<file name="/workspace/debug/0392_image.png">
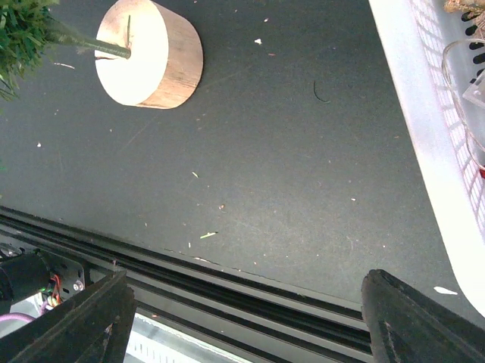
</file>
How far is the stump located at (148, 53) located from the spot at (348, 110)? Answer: 0.176 meters
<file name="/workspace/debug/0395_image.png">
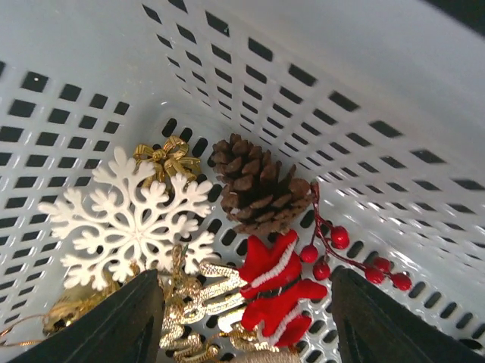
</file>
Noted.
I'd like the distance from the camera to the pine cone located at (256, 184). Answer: 0.123 meters
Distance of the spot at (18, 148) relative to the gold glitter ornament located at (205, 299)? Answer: 0.111 meters
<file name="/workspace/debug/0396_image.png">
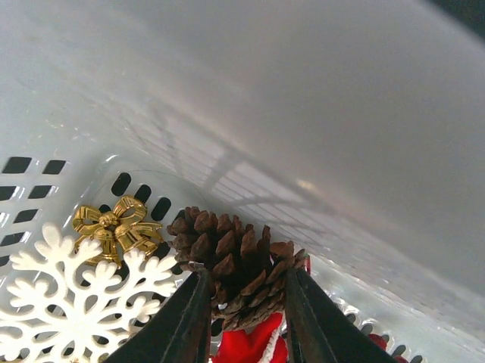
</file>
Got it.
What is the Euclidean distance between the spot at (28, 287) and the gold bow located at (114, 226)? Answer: 0.034 meters
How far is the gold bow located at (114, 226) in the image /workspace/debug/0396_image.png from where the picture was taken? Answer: 0.119 meters
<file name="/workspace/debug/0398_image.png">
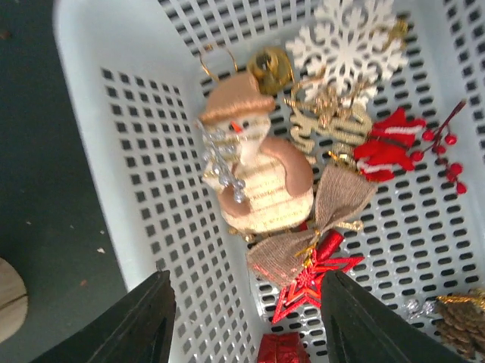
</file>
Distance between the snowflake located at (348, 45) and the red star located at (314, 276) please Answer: 0.176 meters
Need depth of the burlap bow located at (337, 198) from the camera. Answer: 0.224 meters
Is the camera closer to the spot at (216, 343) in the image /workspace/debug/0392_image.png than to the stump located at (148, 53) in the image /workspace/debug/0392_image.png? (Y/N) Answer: N
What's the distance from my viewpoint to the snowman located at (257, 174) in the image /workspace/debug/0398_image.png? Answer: 0.228 meters
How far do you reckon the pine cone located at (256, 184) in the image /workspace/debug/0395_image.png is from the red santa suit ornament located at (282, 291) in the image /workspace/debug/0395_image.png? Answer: 0.056 meters
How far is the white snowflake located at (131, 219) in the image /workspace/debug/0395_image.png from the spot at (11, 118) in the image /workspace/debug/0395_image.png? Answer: 0.064 meters
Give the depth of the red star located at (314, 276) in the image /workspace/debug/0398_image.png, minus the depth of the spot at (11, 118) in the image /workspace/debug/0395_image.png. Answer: 0.138 meters
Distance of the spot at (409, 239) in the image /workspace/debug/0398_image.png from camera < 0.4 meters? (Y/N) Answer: Y
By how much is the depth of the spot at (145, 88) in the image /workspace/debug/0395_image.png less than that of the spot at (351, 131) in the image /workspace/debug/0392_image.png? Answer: 0.107 meters
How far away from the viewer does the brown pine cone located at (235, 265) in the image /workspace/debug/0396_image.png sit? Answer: 0.100 meters
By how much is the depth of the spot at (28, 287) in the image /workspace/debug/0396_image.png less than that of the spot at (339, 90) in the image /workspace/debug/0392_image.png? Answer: 0.137 meters
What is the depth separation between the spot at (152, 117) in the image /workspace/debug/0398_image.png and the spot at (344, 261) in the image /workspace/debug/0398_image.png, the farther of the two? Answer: 0.036 meters
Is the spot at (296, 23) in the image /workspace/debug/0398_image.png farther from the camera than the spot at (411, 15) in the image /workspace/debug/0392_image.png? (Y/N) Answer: Y
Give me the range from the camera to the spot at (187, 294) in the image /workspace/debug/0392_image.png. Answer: 0.348 meters
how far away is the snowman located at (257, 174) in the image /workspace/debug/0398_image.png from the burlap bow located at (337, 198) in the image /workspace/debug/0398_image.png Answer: 0.064 meters
